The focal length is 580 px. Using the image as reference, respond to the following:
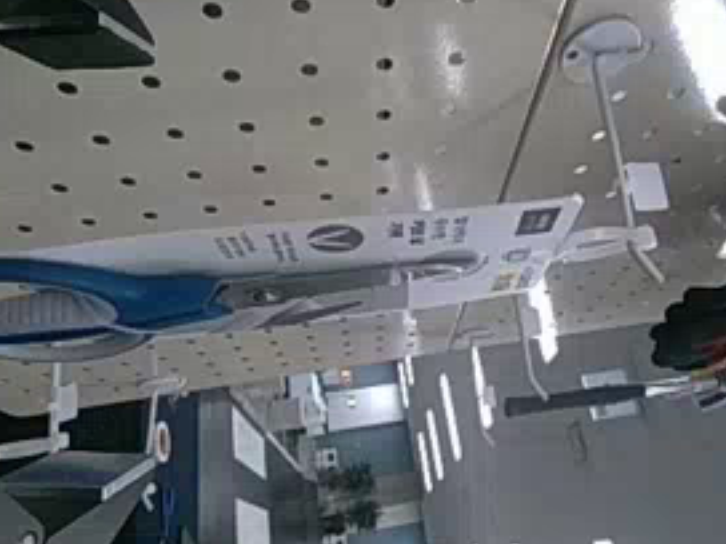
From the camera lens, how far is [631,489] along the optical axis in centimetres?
276.6

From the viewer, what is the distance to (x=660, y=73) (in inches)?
9.60

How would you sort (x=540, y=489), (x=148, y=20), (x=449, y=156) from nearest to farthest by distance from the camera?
(x=148, y=20) < (x=449, y=156) < (x=540, y=489)

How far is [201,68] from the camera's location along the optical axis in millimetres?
218

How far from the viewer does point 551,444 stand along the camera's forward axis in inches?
148.31

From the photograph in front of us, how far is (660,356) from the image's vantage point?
36.9 centimetres

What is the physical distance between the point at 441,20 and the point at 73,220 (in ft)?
0.655

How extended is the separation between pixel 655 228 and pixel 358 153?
0.769ft

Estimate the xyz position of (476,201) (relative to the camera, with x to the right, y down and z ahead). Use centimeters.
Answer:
(6.5, -4.0, 32.5)

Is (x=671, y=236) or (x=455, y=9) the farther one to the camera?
(x=671, y=236)

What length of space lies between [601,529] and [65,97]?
3.539 meters

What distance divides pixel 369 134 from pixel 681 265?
32.6cm

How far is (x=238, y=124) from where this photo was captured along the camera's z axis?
0.247 m

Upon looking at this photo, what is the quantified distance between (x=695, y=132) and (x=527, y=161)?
91 millimetres

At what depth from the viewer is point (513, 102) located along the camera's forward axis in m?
0.252

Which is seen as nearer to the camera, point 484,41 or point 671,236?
point 484,41

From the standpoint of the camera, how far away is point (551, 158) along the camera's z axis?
29.4cm

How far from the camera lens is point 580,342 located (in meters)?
3.340

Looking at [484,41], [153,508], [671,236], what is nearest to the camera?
[484,41]

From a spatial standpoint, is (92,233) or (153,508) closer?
(92,233)

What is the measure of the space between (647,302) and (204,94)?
464 mm

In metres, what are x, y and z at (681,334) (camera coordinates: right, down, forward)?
(0.204, 0.041, 0.351)

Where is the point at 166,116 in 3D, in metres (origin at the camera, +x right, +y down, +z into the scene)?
(-0.077, -0.062, 0.239)
